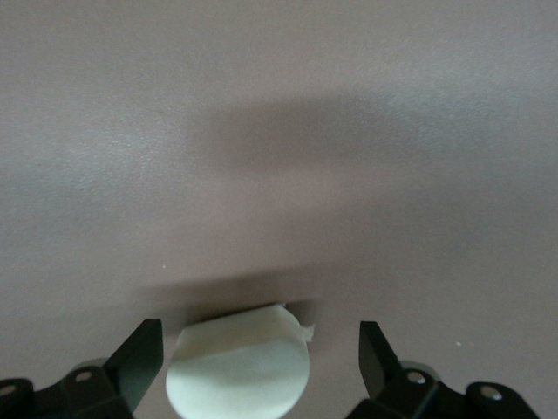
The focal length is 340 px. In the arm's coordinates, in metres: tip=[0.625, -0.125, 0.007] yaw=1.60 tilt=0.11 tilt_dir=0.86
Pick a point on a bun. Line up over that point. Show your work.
Bun: pixel (240, 371)
Spot straight below the gripper: (260, 341)
Gap right in the picture ≈ -0.009 m
Gap up in the picture ≈ -0.002 m
Picture right, in the arm's axes = (cos(yaw), sin(yaw)) = (cos(1.60), sin(1.60)) = (-0.029, 1.000)
Picture up, in the arm's axes = (-sin(yaw), cos(yaw)) = (-1.000, -0.029)
Move = gap right · picture right + gap up · picture up = -0.009 · (-0.029, 1.000) + (-0.002) · (-1.000, -0.029) = (0.002, -0.009) m
Target = tip + move = (0.625, -0.125) + (0.002, -0.009) = (0.627, -0.134) m
Distance to move = √(0.002² + (-0.009)²) = 0.009 m
Lined up before moving (within 0.02 m)? 0.009 < 0.02, so yes
